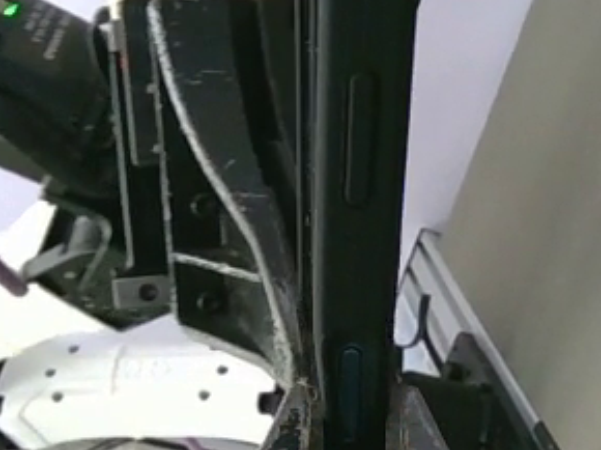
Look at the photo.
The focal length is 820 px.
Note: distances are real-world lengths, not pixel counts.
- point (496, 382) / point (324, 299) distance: 0.472 meters
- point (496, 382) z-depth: 0.549 meters
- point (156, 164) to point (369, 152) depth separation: 0.160 meters
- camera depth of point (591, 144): 0.521 meters
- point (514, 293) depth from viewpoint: 0.574 meters
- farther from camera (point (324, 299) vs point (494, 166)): point (494, 166)
